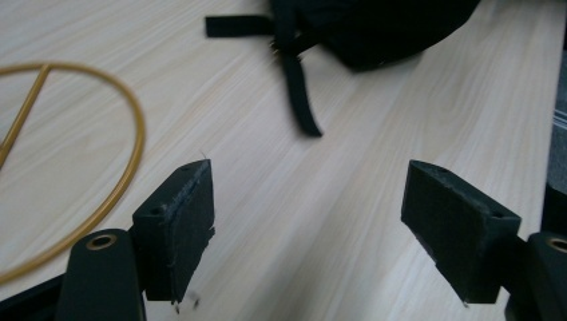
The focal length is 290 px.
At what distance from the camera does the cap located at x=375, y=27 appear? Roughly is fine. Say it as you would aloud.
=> eight inches
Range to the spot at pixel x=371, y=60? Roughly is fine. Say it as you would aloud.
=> nine inches
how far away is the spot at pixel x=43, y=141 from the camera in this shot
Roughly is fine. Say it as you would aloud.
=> seven inches
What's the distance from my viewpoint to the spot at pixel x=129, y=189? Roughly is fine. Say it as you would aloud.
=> six inches
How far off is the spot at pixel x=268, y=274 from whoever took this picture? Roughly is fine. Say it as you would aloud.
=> six inches
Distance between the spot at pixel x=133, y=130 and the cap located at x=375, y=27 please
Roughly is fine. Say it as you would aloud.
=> seven inches
